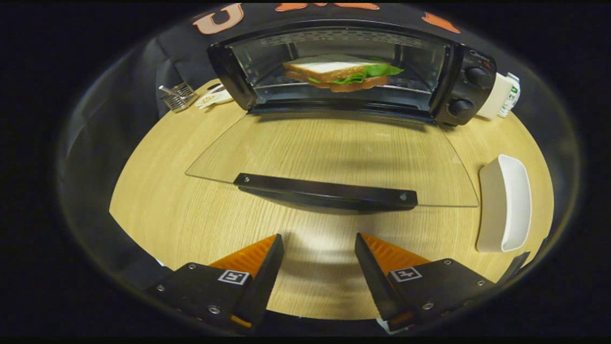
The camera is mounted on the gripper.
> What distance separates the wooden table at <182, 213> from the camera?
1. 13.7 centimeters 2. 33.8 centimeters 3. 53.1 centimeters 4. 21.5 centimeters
4. 21.5 centimeters
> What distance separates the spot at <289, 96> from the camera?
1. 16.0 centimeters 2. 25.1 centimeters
2. 25.1 centimeters
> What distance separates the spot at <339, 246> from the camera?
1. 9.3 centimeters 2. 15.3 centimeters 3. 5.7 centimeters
2. 15.3 centimeters
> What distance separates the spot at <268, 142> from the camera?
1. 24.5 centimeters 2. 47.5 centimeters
1. 24.5 centimeters
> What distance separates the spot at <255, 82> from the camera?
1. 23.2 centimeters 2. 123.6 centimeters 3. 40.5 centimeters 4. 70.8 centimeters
1. 23.2 centimeters
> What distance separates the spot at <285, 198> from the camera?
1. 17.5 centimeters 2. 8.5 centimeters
1. 17.5 centimeters
